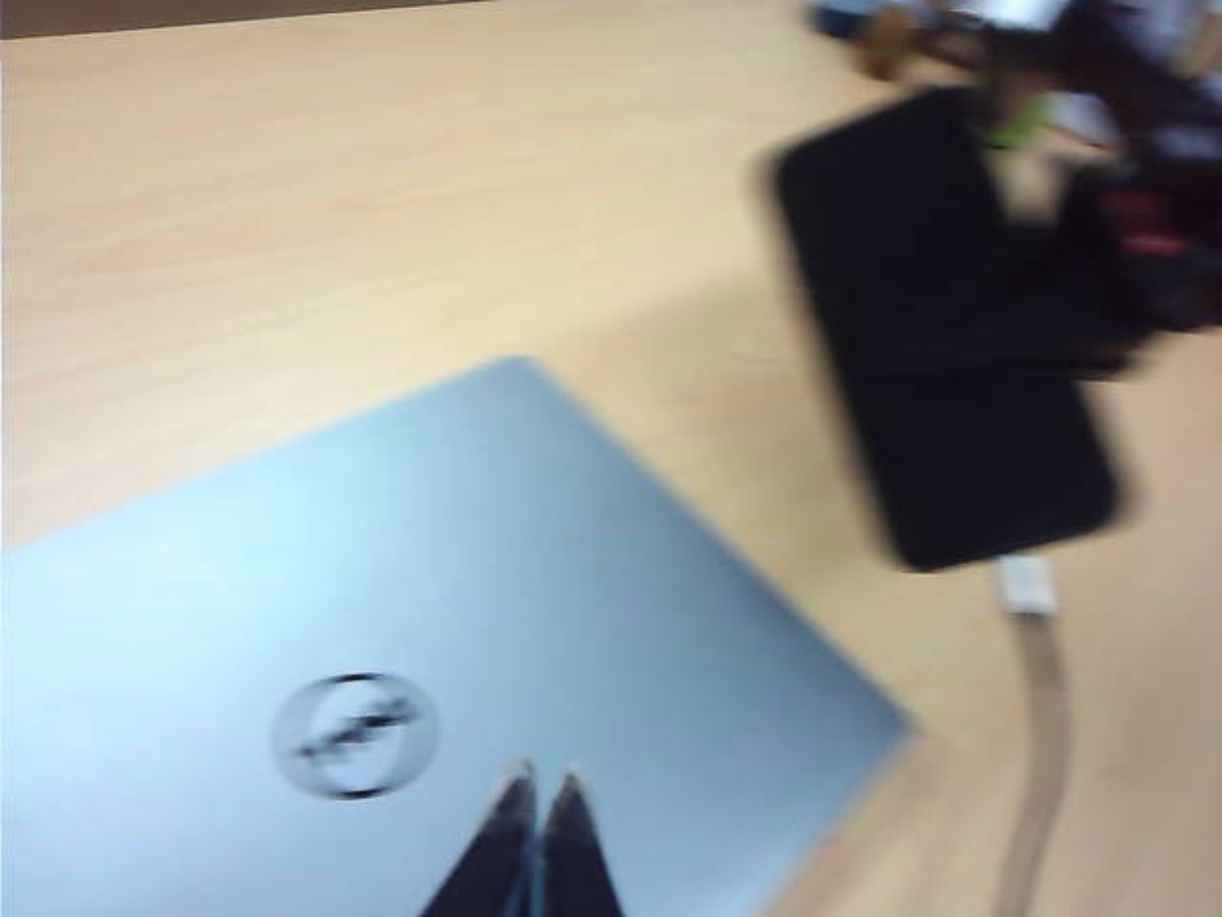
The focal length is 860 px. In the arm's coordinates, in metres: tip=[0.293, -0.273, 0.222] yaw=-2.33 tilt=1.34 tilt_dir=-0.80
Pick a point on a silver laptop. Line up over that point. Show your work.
Silver laptop: pixel (451, 574)
Spot straight below the gripper: below the picture
Error right in the picture: about -0.026 m
Error up in the picture: about 0.156 m
Picture right, in the arm's axes = (cos(yaw), sin(yaw)) = (cos(-2.33), sin(-2.33)) = (-0.688, -0.725)
Picture up, in the arm's axes = (-sin(yaw), cos(yaw)) = (0.725, -0.688)
Move = error right * picture right + error up * picture up = -0.026 * (-0.688, -0.725) + 0.156 * (0.725, -0.688) = (0.131, -0.088) m
New position = tip + move = (0.293, -0.273) + (0.131, -0.088) = (0.424, -0.361) m
Distance to move = sqrt(0.131^2 + (-0.088)^2) = 0.158 m
Lined up to begin with (within 0.02 m)? 0.158 >= 0.02, so no
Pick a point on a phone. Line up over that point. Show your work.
Phone: pixel (982, 453)
Spot straight below the gripper: below the picture
Error right in the picture: about 0.134 m
Error up in the picture: about 0.159 m
Picture right, in the arm's axes = (cos(yaw), sin(yaw)) = (cos(-2.33), sin(-2.33)) = (-0.688, -0.725)
Picture up, in the arm's axes = (-sin(yaw), cos(yaw)) = (0.725, -0.688)
Move = error right * picture right + error up * picture up = 0.134 * (-0.688, -0.725) + 0.159 * (0.725, -0.688) = (0.023, -0.207) m
New position = tip + move = (0.293, -0.273) + (0.023, -0.207) = (0.316, -0.480) m
Distance to move = sqrt(0.023^2 + (-0.207)^2) = 0.208 m
Lined up to begin with (within 0.02 m)? 0.208 >= 0.02, so no
